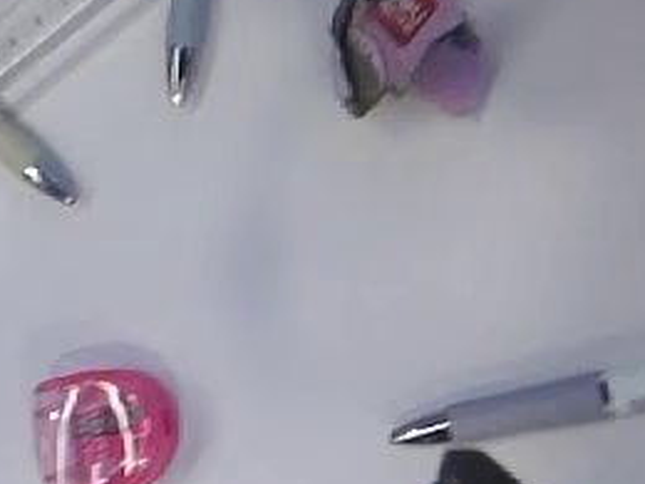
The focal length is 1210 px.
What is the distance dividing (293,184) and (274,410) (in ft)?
0.21

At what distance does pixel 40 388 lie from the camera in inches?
13.44

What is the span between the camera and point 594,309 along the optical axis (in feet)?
1.07

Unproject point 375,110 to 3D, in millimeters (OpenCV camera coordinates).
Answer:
(15, -37, 344)

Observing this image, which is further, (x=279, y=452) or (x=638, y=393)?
(x=279, y=452)

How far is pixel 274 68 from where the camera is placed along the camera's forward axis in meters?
0.35

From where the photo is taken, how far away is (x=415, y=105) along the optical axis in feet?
1.12

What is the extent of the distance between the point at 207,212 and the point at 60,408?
0.07 meters

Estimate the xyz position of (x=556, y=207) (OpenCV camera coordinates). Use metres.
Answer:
(0.061, -0.009, 0.332)

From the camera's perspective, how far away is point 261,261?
34.7cm

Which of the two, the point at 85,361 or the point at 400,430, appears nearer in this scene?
the point at 400,430

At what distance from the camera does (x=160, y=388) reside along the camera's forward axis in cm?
34.6

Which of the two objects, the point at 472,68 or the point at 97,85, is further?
the point at 97,85

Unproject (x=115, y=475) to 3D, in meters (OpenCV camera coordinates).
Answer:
(-0.057, 0.065, 0.333)

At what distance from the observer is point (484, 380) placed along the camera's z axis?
1.087ft

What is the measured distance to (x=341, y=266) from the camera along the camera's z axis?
34.2cm

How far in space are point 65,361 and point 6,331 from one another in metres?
0.02

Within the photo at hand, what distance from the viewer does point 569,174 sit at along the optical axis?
13.06 inches

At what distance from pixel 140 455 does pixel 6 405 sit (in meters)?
0.05

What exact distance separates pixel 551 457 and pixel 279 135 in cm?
11.4

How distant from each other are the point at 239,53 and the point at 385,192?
0.195 ft
